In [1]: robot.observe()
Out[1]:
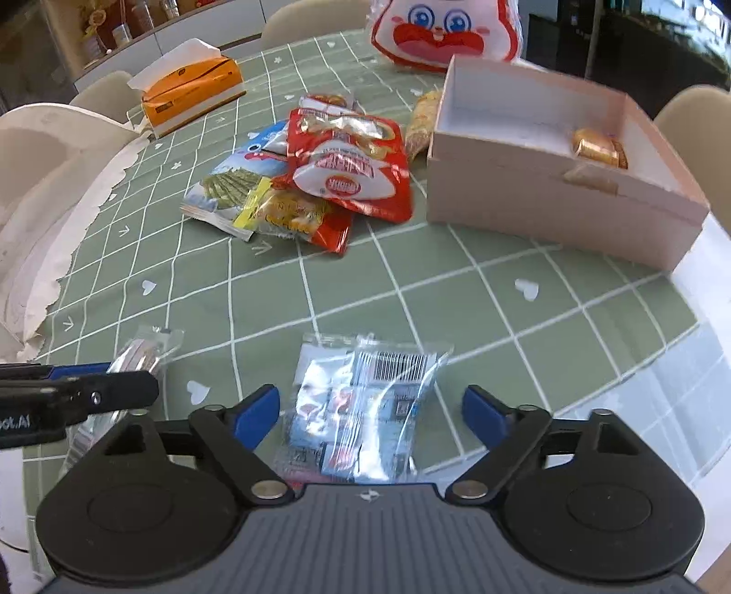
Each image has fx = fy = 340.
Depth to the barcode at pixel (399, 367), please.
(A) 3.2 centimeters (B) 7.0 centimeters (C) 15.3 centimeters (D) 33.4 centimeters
C
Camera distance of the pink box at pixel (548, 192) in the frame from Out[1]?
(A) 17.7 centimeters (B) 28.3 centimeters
A
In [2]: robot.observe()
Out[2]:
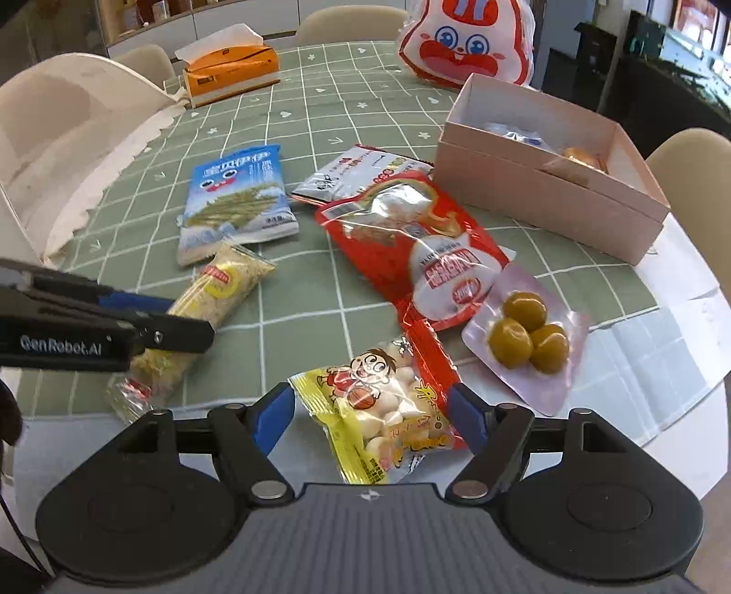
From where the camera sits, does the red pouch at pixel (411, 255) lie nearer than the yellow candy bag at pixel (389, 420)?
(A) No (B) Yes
A
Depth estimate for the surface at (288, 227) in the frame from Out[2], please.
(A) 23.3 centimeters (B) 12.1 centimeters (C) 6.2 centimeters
A
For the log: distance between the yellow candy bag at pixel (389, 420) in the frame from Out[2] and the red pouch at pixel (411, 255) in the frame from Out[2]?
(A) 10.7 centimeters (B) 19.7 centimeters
A
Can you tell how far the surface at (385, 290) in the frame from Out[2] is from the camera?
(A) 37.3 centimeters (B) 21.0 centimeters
B
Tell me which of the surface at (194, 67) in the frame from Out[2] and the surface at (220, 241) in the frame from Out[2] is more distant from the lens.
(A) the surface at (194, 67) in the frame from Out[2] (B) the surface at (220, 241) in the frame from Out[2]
A
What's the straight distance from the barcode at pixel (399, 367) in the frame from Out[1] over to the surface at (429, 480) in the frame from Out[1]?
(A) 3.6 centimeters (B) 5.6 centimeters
B
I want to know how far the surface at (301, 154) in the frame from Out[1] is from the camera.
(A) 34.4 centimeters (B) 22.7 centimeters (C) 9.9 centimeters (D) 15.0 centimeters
B
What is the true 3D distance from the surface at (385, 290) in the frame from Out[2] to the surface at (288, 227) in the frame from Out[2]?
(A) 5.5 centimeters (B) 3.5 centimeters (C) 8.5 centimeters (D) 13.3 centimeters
C
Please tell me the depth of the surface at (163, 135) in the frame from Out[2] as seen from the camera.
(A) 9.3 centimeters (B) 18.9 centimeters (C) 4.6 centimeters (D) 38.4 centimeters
D
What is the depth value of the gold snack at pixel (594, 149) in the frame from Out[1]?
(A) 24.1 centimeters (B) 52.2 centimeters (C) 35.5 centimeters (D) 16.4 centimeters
A
